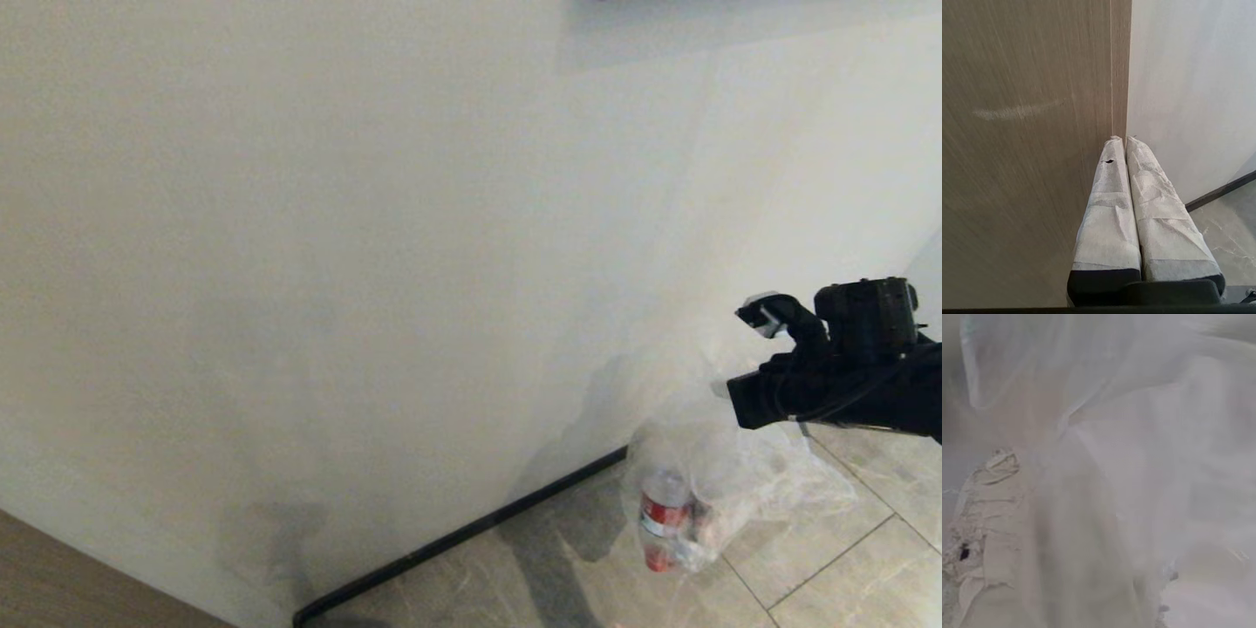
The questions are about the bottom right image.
the trash bag at x=1229, y=548 distance from lens:
62.5 cm
estimated 3D distance, the trash bag at x=1229, y=548 to the spot at pixel x=1219, y=549:
1.1 cm
lens-to-spot at pixel x=1218, y=596 distance:
64.4 cm
sensor-to-spot at pixel x=1218, y=581 distance:
63.0 cm
dist the spot at pixel x=1218, y=596 to the spot at pixel x=1253, y=598:
4.8 cm
